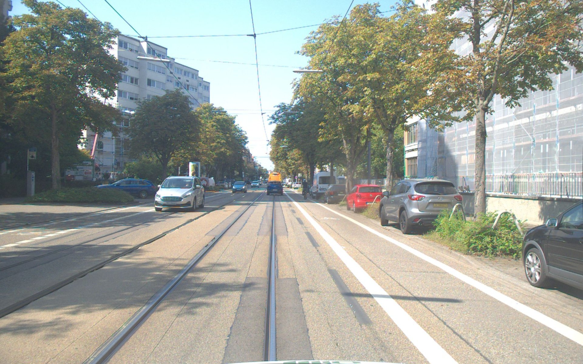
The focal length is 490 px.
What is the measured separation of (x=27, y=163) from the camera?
124 ft

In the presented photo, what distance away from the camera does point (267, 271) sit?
8.05m

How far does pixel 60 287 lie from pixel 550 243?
7238mm

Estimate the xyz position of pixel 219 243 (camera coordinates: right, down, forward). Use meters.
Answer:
(-1.82, 1.46, 11.62)

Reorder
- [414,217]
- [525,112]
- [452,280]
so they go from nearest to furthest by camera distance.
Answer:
[452,280] < [414,217] < [525,112]

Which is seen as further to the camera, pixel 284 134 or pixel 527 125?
pixel 284 134

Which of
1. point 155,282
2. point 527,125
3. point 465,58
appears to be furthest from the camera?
point 527,125

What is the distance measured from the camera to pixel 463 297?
22.2 feet

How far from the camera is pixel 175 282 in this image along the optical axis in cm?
721

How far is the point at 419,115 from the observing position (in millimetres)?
19982

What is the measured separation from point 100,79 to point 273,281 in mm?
23569

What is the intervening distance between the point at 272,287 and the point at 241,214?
14.2 m

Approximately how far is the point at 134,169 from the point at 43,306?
59.1 meters

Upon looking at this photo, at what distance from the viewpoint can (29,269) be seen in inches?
316

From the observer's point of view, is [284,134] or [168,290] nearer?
[168,290]

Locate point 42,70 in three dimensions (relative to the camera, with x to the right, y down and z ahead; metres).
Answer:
(-13.27, -5.40, 25.64)

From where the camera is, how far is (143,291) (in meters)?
6.56

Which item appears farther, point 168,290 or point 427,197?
point 427,197

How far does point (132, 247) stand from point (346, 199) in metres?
21.9

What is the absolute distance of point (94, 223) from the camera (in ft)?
55.3

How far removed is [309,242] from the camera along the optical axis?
12.0 metres

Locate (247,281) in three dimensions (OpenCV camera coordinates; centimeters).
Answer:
(-73, 146, 734)

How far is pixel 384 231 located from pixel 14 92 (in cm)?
2319
